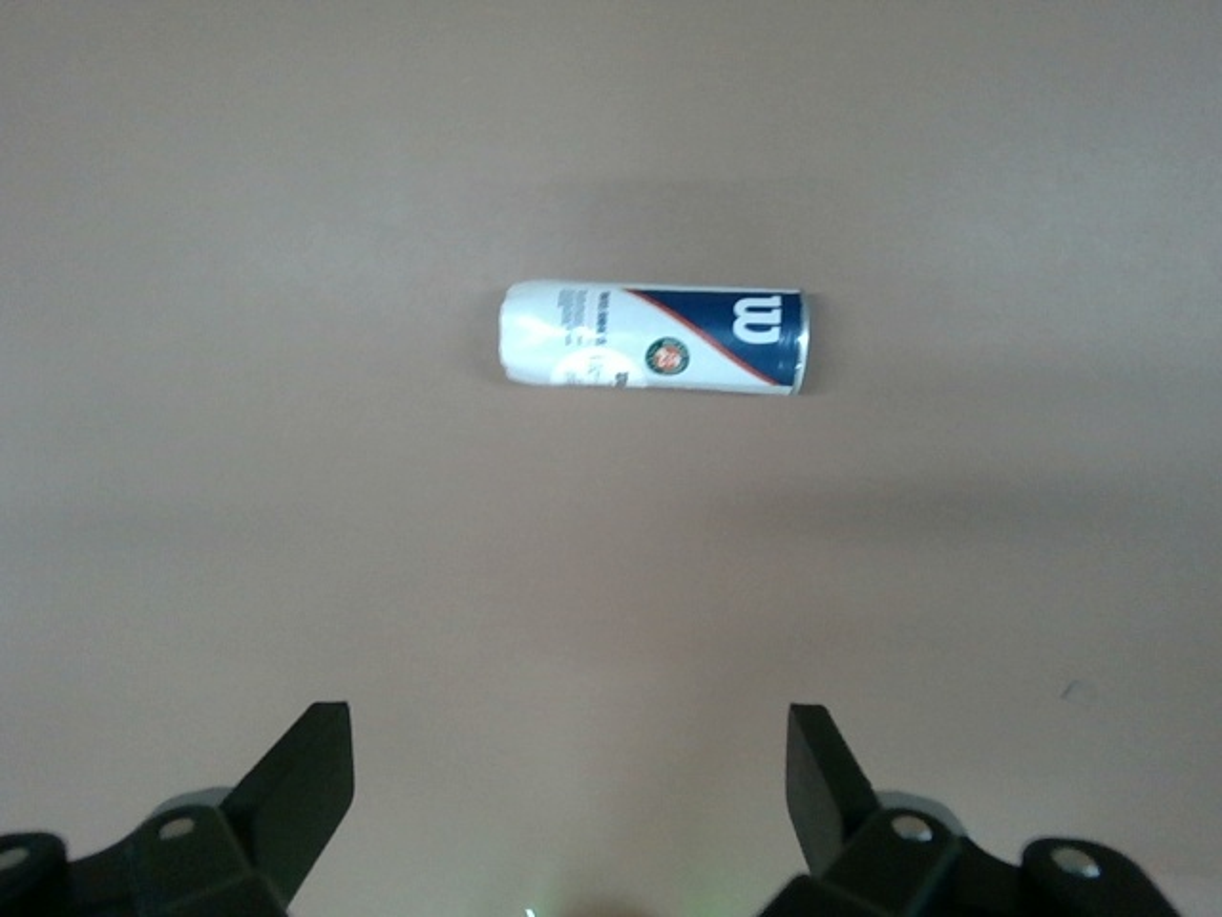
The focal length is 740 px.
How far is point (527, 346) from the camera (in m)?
0.511
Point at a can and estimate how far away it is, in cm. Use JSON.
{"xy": [653, 339], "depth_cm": 49.8}
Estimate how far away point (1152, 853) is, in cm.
63.1
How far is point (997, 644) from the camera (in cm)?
60.3
